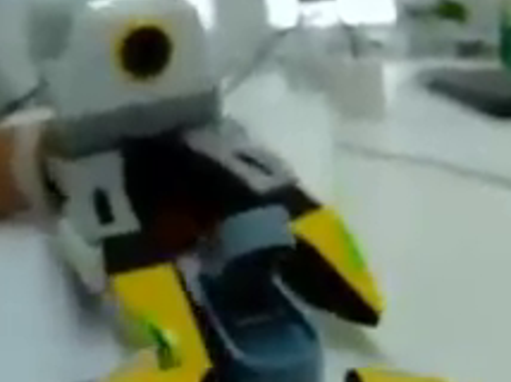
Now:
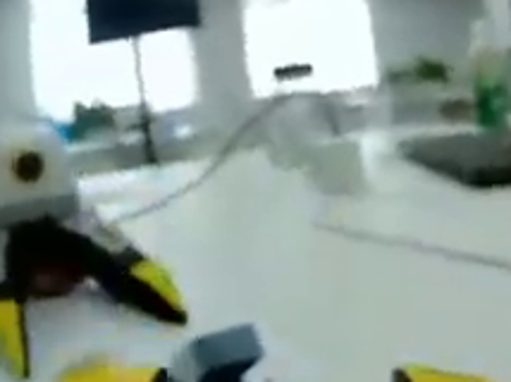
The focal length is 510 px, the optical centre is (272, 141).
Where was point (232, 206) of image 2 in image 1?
[251, 124]
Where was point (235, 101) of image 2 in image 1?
[252, 29]
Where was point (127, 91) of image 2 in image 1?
hidden
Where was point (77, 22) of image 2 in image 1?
out of view
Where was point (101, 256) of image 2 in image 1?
moved
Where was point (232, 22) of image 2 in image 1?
out of view
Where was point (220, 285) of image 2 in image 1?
hidden
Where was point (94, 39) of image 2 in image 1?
out of view
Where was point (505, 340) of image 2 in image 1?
out of view
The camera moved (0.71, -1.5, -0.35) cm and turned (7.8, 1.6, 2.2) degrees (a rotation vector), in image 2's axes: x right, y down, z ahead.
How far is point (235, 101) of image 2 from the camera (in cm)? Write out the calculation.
Match in image 1: (252, 29)
Lens distortion: small
Without the rotation = (252, 29) rotated by (-7.8, -1.6, -2.2) degrees = (235, 101)
Disparity in x = 235 - 235 = 0 px, too small to triangulate
Estimated depth ≈ 481.6 cm
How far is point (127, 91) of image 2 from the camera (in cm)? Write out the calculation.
Match in image 1: hidden, so can't triangulate
Estimated depth ≈ 448.1 cm
